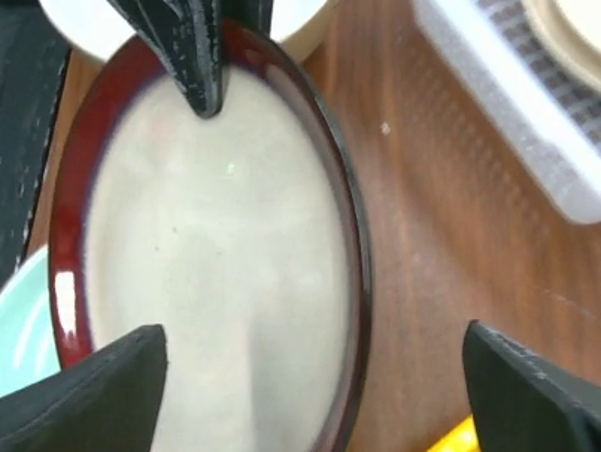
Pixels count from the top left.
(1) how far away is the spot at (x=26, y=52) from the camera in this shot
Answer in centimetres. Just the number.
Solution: 43.3
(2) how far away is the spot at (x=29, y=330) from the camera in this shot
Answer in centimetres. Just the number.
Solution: 32.9
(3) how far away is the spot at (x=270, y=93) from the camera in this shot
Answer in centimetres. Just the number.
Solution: 19.7
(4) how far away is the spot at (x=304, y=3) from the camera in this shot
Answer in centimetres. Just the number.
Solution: 37.7
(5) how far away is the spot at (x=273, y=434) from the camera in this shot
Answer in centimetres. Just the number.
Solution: 20.2
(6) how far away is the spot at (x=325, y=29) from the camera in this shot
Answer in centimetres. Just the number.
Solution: 34.9
